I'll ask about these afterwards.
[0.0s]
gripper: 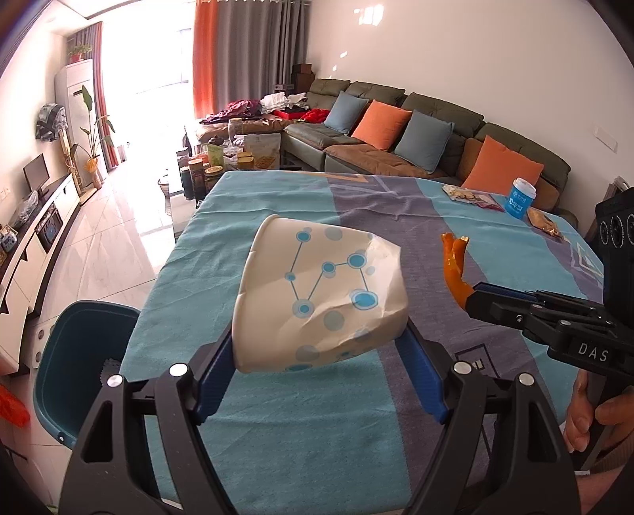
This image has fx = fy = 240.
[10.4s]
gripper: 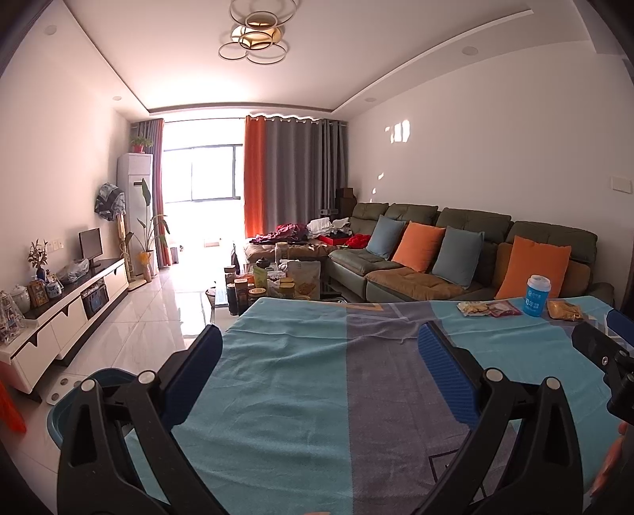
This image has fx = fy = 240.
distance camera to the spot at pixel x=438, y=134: 205.8 cm
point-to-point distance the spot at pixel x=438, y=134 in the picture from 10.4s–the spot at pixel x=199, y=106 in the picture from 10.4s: 317.3 cm
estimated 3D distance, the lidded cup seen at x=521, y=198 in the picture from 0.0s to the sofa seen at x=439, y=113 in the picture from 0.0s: 151.2 cm
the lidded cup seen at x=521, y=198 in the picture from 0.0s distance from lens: 36.8 cm
